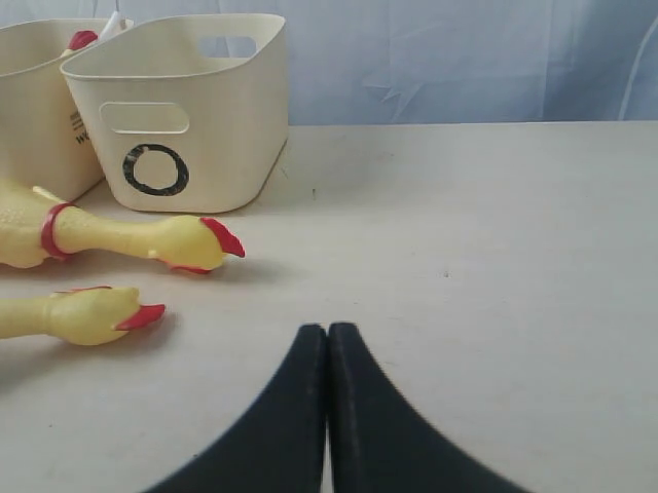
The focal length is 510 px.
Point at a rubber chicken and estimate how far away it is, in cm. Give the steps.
Location: (93, 315)
Edge pixels: (79, 290), (85, 345)
Size in pixels = √((85 − 79)² + (345 − 290)²) = 55 px
Physical size ≈ 3.9 cm
Distance from the camera = focal length × physical size ÷ size in pixels = 510 × 3.9 ÷ 55 = 36.2 cm
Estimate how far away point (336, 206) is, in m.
0.510
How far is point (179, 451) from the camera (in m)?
0.295
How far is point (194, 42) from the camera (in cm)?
64.0
